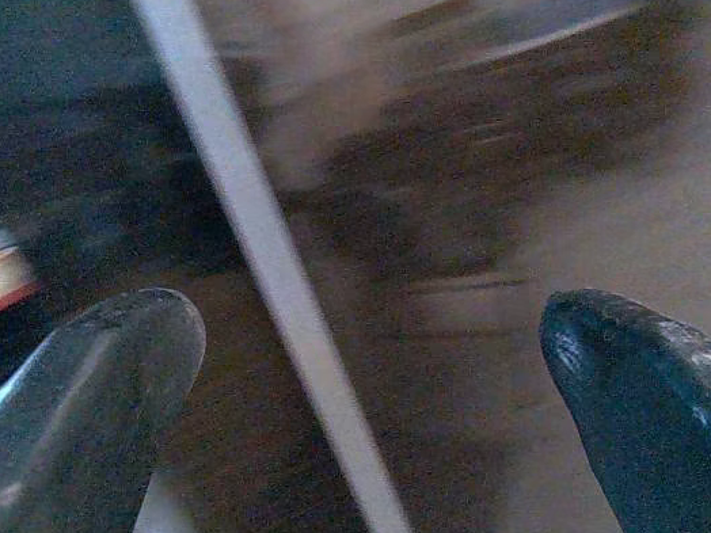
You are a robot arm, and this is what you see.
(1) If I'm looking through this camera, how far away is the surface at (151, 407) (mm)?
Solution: 78 mm
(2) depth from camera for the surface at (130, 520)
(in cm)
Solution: 7.3 cm
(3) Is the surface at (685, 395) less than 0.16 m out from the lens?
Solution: yes
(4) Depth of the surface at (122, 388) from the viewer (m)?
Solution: 0.071 m
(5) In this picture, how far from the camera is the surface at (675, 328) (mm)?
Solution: 74 mm
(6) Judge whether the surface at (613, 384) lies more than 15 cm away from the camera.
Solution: no
